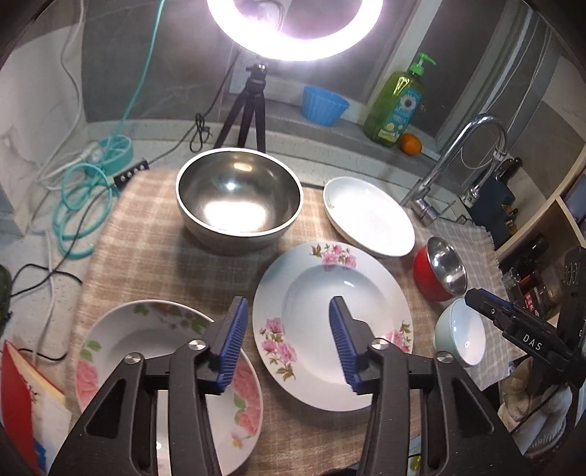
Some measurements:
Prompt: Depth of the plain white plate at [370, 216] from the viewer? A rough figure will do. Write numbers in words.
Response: thirty-nine centimetres

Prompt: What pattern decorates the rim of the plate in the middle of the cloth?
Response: Pink flowers with green leaves

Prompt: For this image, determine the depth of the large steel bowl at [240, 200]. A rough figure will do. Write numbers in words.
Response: twenty-eight centimetres

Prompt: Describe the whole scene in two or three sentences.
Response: Several dishes, including floral plates, a shiny metal bowl, a plain white dish and a couple of cups, sit on a checked cloth beside a metal faucet. Behind them are a lit ring light on a small tripod, a blue container, a green bottle with a pump top and an orange round object. Black robot gripper parts reach in from the bottom and right, and teal cable is coiled on the left.

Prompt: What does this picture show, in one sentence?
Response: It shows black robot grippers over a cloth-covered counter set with plates, bowls and cups, next to a faucet and under a bright ring light.

